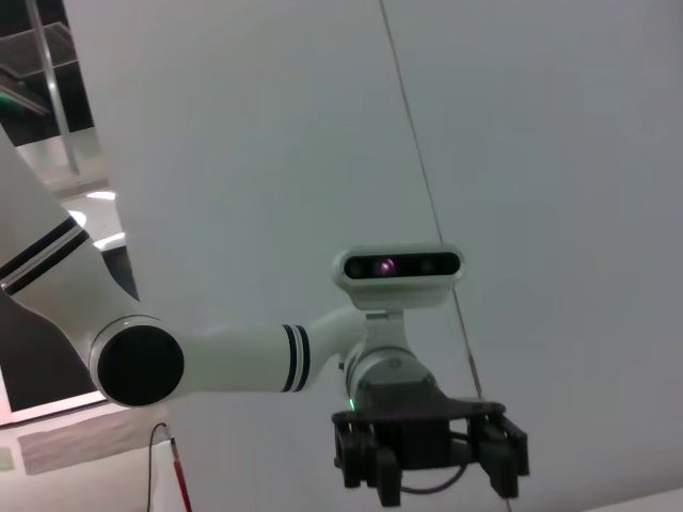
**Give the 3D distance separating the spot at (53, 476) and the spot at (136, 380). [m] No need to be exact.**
about 2.51 m

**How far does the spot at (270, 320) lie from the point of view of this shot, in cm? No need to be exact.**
about 86 cm

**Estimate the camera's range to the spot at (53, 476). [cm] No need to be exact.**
about 263 cm

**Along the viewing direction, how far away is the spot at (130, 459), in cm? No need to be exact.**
about 259 cm

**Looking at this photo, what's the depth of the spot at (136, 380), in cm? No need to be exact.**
about 48 cm

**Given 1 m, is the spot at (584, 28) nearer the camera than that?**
yes

